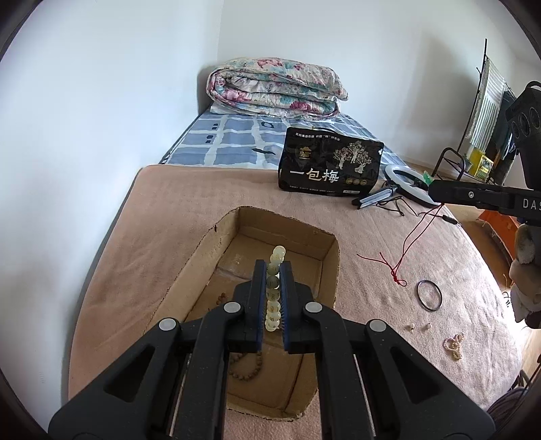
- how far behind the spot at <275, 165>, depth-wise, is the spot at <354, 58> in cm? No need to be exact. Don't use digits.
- Fifty-nine centimetres.
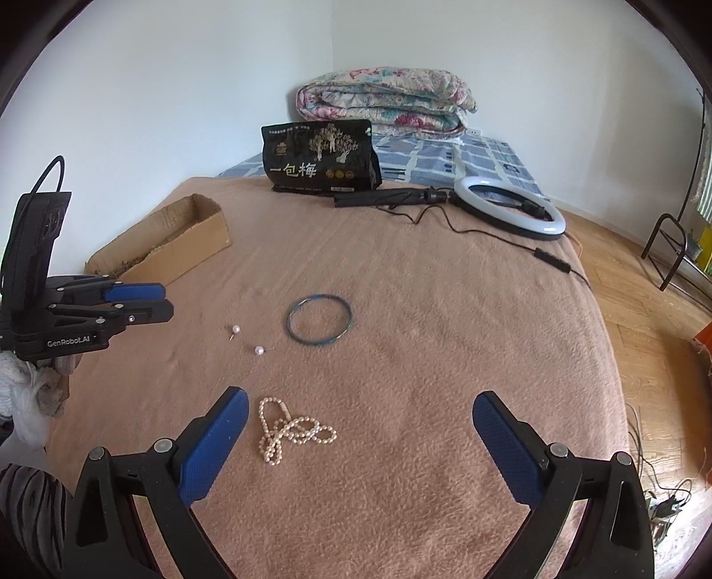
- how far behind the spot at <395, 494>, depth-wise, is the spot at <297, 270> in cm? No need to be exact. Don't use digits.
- Eighteen centimetres.
